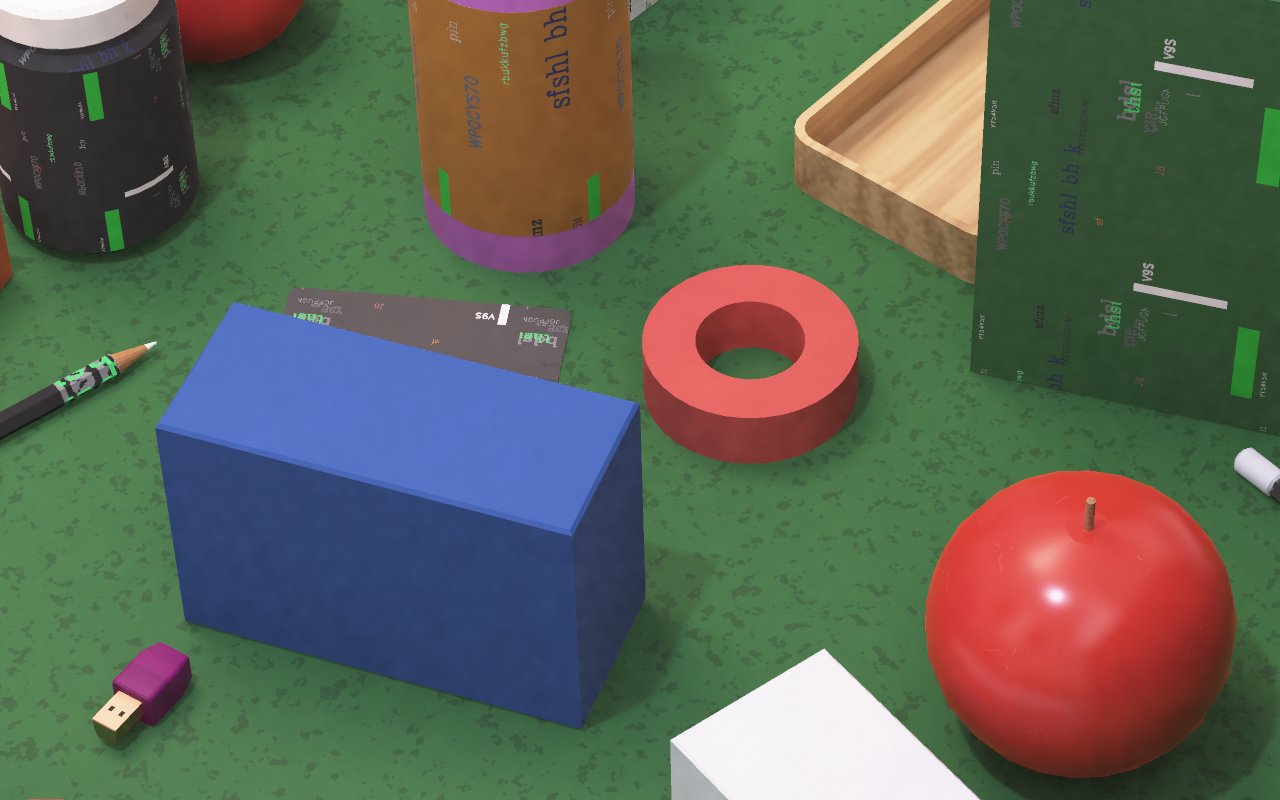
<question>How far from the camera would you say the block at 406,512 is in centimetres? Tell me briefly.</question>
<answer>About 105.0 cm from the camera.</answer>
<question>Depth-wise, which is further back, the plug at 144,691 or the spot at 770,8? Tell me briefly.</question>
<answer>Farther: the spot at 770,8</answer>
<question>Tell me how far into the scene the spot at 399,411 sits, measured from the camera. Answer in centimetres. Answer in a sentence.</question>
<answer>I'd say 106.3 cm.</answer>
